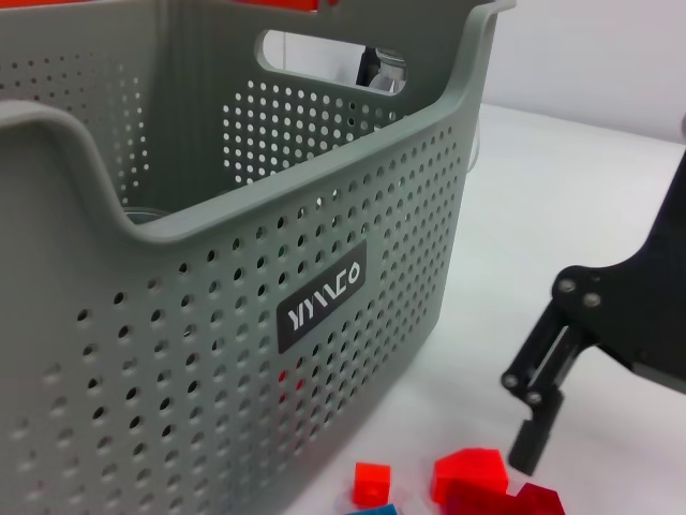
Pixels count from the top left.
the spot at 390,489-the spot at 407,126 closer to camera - The spot at 407,126
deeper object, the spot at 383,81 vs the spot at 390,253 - The spot at 383,81
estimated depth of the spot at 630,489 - 30 centimetres
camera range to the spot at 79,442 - 17 centimetres
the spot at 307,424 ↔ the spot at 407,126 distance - 12 centimetres
